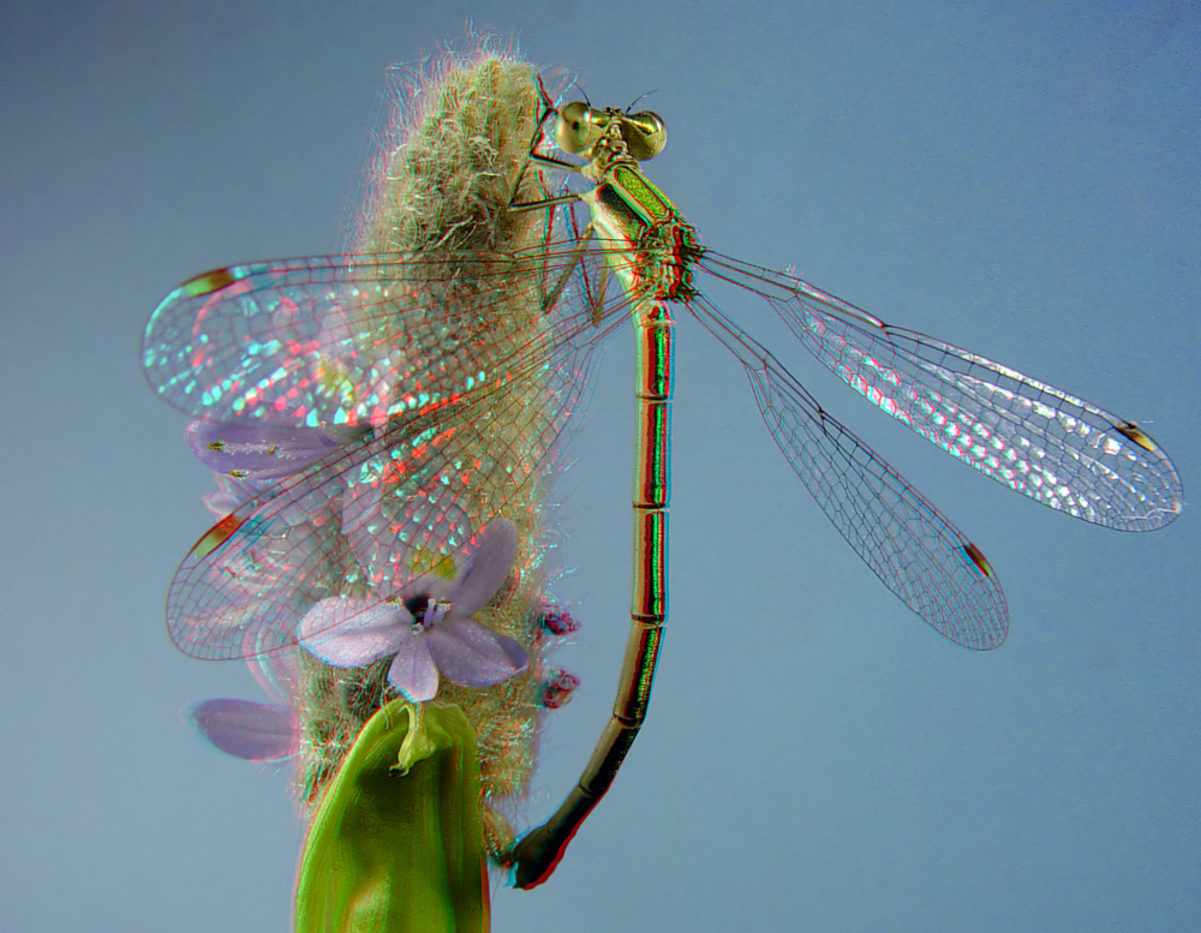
Give me the direct distance from the purple flower at column 425, row 625 to the damselfly at column 584, row 282. (Unit: cm) Leave out the unit.
1.5
Teleop here, how wide is the damselfly at column 584, row 282 so I can set the jaws, in cm? Leave out the unit.
4.0
Could you estimate how far the purple flower at column 425, row 625 is from the camera, in cm? Leave out the unit.
4.3
